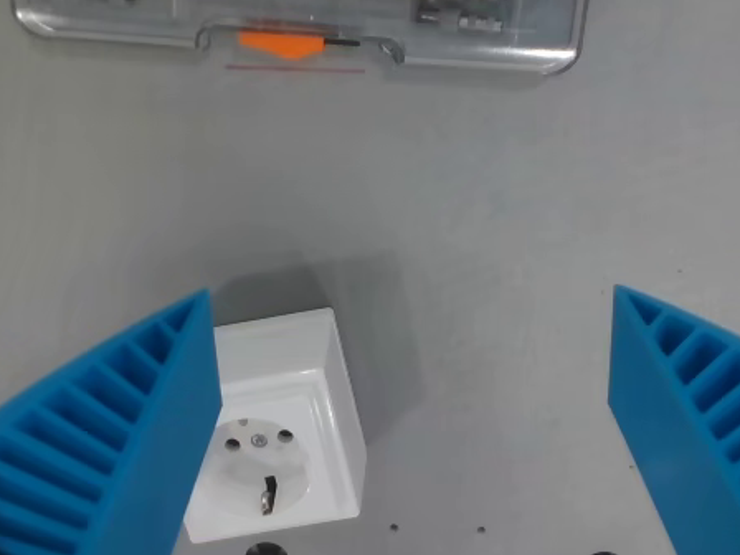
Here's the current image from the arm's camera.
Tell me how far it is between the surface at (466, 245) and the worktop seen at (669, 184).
Best guess: 73 mm.
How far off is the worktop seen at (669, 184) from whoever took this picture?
Roughly 343 mm.
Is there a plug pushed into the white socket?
No, it's empty
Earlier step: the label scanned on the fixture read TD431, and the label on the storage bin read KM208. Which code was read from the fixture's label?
TD431
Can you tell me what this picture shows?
A grey surface seen from above between two blue ribbed gripper fingers, with a white power socket at the lower left and a clear plastic case holding small parts along the top edge.
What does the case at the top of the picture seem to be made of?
Clear plastic
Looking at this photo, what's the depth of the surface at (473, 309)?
It's about 365 mm away.
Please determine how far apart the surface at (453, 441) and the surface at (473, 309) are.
58 mm or so.
